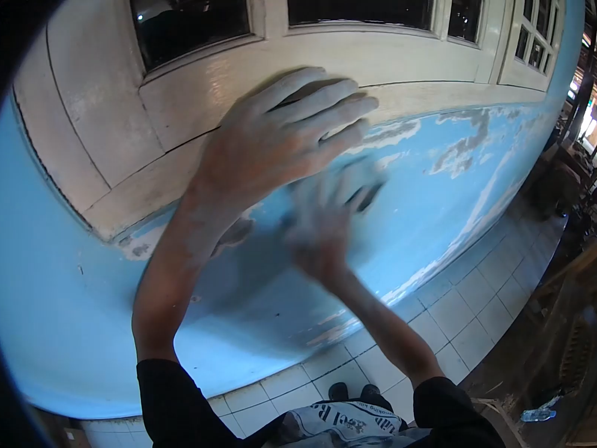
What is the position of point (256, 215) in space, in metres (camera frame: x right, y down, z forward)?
(-0.046, -0.010, 0.249)

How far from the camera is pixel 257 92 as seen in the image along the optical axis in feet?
0.477

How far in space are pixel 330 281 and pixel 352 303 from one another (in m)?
0.050

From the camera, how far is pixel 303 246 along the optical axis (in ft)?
0.883

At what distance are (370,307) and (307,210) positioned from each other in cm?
18.3

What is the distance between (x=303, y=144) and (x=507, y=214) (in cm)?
267.0

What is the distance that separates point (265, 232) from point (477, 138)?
1.465ft

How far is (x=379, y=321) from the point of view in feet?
1.035

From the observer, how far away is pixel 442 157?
329 mm

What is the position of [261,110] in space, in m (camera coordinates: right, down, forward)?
(-0.028, -0.077, 0.144)

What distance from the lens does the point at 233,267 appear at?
0.977 feet

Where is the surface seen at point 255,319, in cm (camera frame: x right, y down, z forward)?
(-9.8, 20.5, 46.3)

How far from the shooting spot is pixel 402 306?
1.356 metres

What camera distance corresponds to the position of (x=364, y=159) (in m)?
0.257

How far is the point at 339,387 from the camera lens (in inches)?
44.23

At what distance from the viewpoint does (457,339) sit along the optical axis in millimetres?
1149

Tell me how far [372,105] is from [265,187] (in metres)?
0.116
